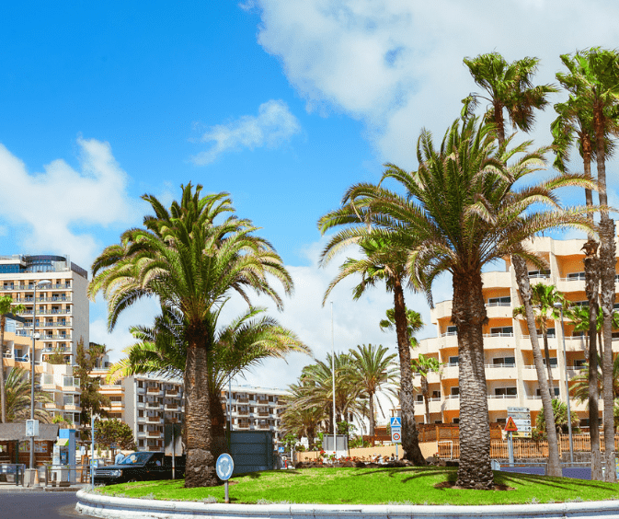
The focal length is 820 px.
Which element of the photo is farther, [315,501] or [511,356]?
[511,356]

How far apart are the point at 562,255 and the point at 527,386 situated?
11991mm

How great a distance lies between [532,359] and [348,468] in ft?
154

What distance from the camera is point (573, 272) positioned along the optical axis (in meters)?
73.3

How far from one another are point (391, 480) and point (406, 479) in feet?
1.36

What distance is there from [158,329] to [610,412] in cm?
1614

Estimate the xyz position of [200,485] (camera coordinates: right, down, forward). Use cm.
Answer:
(-311, 641, 2341)

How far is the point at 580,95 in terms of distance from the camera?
2956 cm

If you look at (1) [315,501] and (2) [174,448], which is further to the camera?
(2) [174,448]

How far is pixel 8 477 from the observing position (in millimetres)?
50183

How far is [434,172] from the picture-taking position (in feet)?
72.9

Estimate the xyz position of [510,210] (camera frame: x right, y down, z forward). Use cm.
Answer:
(533, -130, 2166)

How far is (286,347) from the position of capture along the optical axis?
28145mm

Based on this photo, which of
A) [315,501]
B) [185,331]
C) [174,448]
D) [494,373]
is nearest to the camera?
[315,501]

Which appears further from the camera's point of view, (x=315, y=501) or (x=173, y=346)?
(x=173, y=346)

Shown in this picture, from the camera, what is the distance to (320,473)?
82.0 ft

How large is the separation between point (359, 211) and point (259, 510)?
11217mm

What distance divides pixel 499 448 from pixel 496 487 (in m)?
32.2

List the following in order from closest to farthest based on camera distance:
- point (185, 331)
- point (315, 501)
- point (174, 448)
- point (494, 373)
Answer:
1. point (315, 501)
2. point (185, 331)
3. point (174, 448)
4. point (494, 373)

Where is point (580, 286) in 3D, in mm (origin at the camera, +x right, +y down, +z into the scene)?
(23752, 2373, 71652)

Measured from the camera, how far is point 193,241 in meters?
24.4

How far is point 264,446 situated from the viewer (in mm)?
29891

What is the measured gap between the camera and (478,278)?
22.3m
